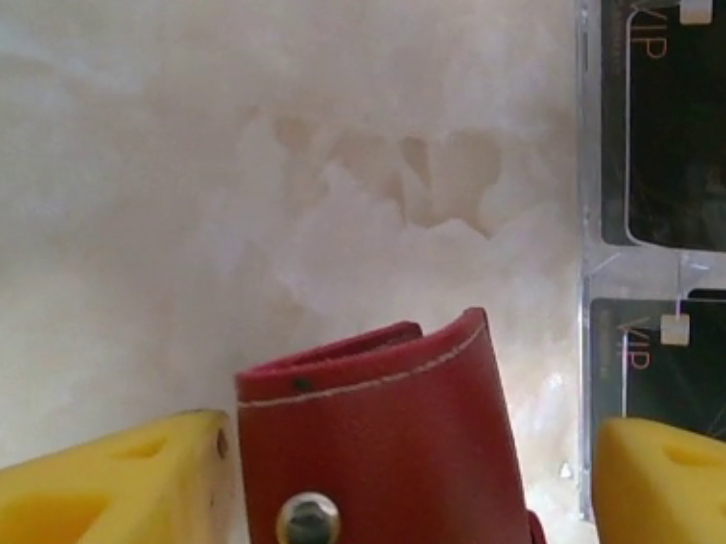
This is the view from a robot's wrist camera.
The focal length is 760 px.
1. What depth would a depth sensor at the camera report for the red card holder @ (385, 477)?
3.7 in
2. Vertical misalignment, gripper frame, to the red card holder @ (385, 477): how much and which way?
down: 0.1 in
